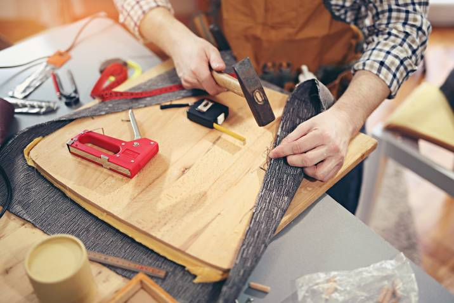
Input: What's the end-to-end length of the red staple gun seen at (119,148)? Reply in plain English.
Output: Measured end to end, the red staple gun seen at (119,148) is approximately 14.6cm.
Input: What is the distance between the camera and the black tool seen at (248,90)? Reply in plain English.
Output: The range from the camera to the black tool seen at (248,90) is 98.6cm.
